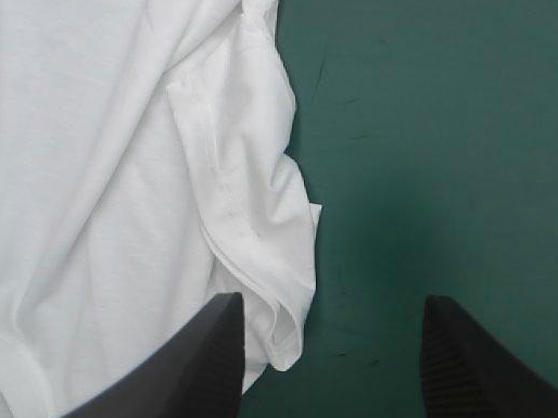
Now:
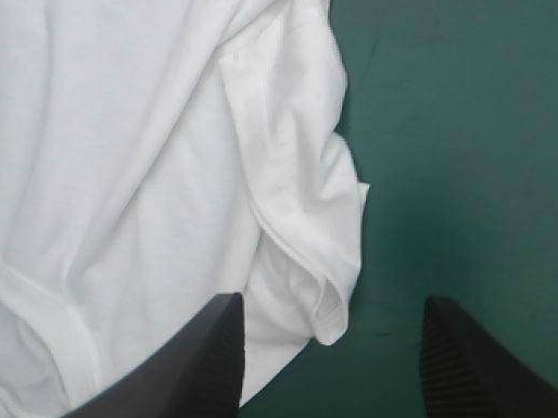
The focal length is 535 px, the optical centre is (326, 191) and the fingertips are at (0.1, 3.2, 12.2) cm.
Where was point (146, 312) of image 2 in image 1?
[100, 347]
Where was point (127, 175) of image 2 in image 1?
[76, 206]
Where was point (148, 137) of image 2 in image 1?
[96, 167]
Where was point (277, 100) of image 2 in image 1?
[226, 125]
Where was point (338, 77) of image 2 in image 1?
[286, 101]
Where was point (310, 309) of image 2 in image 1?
[265, 335]
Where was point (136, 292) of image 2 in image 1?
[89, 327]
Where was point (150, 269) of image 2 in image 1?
[102, 303]
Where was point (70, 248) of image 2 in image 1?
[19, 284]
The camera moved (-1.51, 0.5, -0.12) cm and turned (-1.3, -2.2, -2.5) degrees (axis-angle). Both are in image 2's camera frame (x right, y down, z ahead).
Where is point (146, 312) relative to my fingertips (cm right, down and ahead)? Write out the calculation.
In image 1: (100, 347)
Lens distortion: small
Without the rotation = (100, 347) rotated by (1.3, 2.2, 2.5) degrees = (119, 322)
Parallax in x = 119 - 146 = -27 px
Pixels from centre = 119 - 326 = -207 px
Depth = (focal length × move right - pixels from centre × move ahead) / parallax = (535 × (-1.51) - (-207) × (-0.12)) / (-27) = (-807.85 - 24.84) / (-27) = -832.69 / (-27) = 30.8 cm
Right of the camera = (x - centre x) × depth / focal length = (146 - 326) × 30.8 / 535 = -10.4 cm
Down from the camera = (y - centre y) × depth / focal length = (312 - 191) × 30.8 / 535 = 7.0 cm
From the fingertips = (right, down, depth) - fingertips = (-10.4, 7.0, 30.8) - (0.1, 3.2, 12.2) = (-10.5, 3.8, 18.6) cm
Between the fingers? no
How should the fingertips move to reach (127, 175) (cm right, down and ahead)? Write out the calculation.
In image 1: (76, 206)
Lens distortion: small
Without the rotation = (76, 206) rotated by (1.3, 2.2, 2.5) degrees = (100, 183)
Parallax in x = 100 - 127 = -27 px
Pixels from centre = 100 - 326 = -226 px
Depth = (focal length × move right - pixels from centre × move ahead) / parallax = (535 × (-1.51) - (-226) × (-0.12)) / (-27) = (-807.85 - 27.12) / (-27) = -834.97 / (-27) = 30.9 cm
Right of the camera = (x - centre x) × depth / focal length = (127 - 326) × 30.9 / 535 = -11.5 cm
Down from the camera = (y - centre y) × depth / focal length = (175 - 191) × 30.9 / 535 = -0.9 cm
From the fingertips = (right, down, depth) - fingertips = (-11.5, -0.9, 30.9) - (0.1, 3.2, 12.2) = (-11.6, -4.1, 18.7) cm
Between the fingers? no
